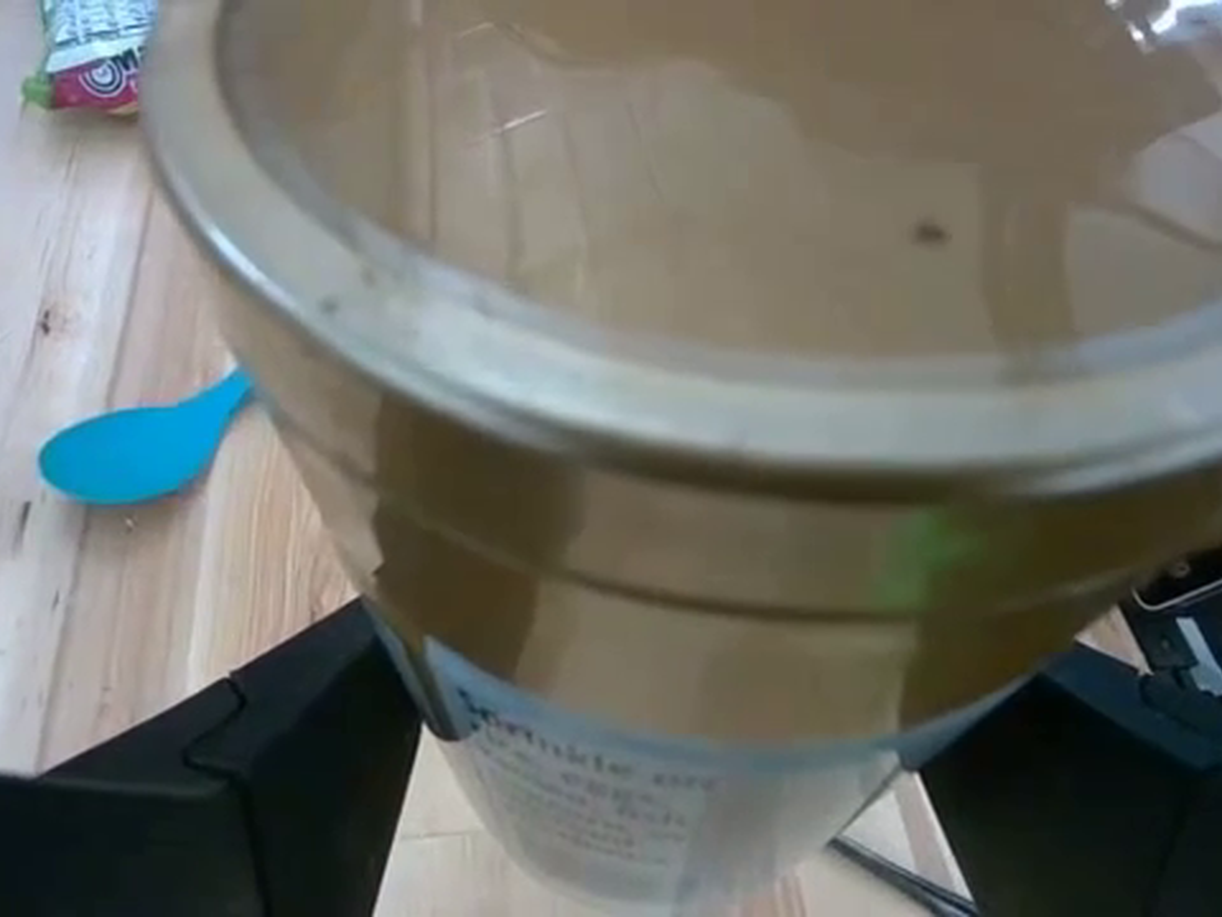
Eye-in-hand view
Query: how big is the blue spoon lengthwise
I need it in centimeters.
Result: 5.6 cm
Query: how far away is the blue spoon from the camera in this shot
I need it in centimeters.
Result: 25.2 cm
